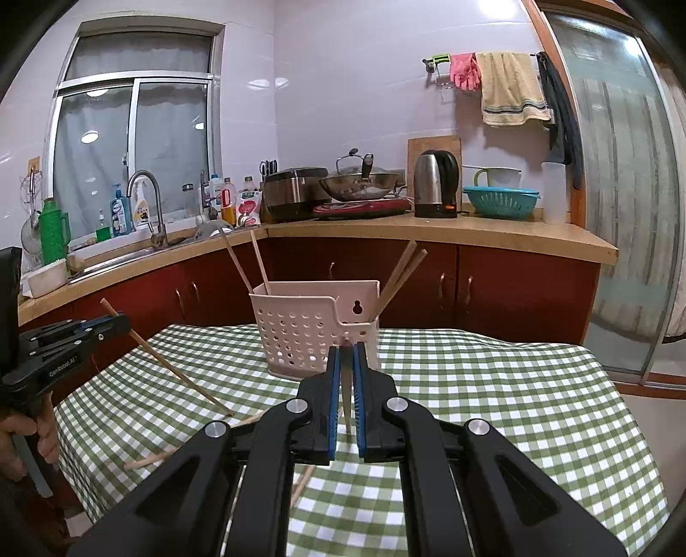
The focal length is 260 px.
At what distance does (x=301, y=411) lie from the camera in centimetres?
7.2

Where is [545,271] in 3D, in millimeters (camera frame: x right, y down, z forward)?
(449, -40, 465)

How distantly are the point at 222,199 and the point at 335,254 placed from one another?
2.582 ft

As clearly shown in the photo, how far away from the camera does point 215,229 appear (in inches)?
38.86

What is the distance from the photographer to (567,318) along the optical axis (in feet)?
1.494

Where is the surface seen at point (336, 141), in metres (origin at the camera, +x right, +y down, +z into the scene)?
(-0.050, -0.822, 1.303)

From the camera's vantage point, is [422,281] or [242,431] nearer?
[242,431]

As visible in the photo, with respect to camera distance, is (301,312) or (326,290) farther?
(326,290)

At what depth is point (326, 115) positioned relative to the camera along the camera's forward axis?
1.279 metres

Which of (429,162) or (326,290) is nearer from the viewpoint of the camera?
(326,290)

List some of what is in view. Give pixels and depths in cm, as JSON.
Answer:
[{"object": "green checked tabletop", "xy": [493, 386], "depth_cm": 32.5}]

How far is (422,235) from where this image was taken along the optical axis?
618 millimetres

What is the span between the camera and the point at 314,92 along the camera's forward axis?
4.151 ft

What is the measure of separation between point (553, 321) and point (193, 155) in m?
1.894

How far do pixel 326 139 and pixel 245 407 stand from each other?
56.79 inches

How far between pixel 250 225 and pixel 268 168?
317 mm

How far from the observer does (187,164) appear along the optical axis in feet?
4.186

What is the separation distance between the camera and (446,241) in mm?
583
